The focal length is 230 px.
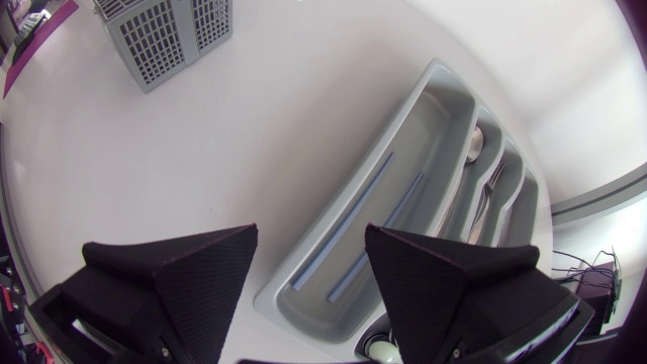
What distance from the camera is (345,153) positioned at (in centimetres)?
24.1

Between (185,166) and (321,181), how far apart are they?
0.446ft

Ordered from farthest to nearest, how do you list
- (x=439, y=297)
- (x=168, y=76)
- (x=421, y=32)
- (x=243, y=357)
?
1. (x=421, y=32)
2. (x=168, y=76)
3. (x=243, y=357)
4. (x=439, y=297)

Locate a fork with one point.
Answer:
(485, 208)

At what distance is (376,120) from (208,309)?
0.255m

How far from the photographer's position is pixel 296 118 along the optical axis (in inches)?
9.50

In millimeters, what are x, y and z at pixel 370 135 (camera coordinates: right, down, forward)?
(64, -39, 256)

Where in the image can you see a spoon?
[474, 144]

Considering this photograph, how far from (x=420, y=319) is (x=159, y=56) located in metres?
0.292

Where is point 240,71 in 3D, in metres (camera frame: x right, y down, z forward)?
(-0.088, -0.118, 0.246)

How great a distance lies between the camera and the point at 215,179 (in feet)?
0.664

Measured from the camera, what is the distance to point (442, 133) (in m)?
0.282

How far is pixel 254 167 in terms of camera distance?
8.45 inches

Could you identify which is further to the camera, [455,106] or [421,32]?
[421,32]

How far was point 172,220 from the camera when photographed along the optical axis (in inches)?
7.10

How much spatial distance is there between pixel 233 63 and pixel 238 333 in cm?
29.3

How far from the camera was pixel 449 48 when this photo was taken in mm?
393

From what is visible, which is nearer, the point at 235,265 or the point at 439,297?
the point at 439,297

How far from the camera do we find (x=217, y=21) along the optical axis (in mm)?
214
